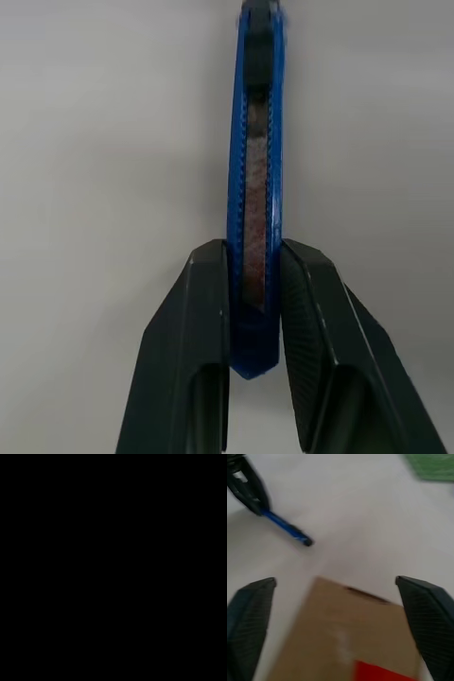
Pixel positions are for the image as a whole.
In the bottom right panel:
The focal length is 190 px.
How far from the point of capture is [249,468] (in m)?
0.22

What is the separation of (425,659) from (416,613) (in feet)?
0.06

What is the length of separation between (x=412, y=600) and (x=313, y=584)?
0.400ft

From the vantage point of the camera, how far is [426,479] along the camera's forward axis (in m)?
0.35

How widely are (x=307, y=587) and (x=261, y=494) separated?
136 millimetres

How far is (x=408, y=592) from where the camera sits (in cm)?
9.0

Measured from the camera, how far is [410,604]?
8.7cm

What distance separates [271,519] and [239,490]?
4.8 cm

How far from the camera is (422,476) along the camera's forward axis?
1.178ft

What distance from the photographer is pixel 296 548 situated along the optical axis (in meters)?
0.22

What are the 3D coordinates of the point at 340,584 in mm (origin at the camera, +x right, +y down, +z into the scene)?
(0, 17, 194)

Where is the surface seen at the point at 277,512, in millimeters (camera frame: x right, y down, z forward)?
(-88, -78, 254)

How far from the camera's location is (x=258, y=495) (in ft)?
0.75

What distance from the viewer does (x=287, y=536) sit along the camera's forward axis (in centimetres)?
23.3

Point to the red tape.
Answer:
(383, 672)
